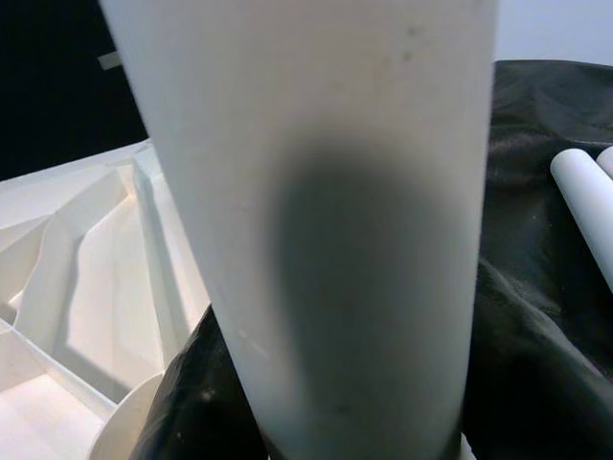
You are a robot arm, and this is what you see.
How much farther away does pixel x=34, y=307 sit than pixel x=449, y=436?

196 mm

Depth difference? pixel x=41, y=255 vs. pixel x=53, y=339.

79 mm

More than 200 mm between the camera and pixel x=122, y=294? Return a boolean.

true

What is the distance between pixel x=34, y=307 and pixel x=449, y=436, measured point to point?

284 mm

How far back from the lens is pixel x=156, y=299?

246 mm

